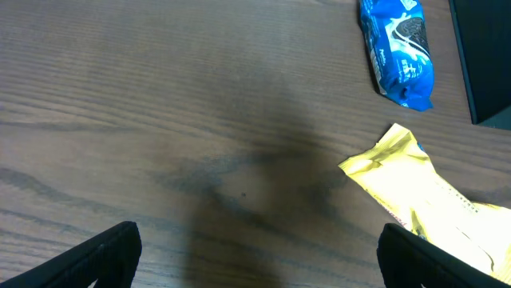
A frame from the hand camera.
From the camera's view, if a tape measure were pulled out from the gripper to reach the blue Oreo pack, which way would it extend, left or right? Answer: Right
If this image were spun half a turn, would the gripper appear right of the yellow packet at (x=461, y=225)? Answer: Yes
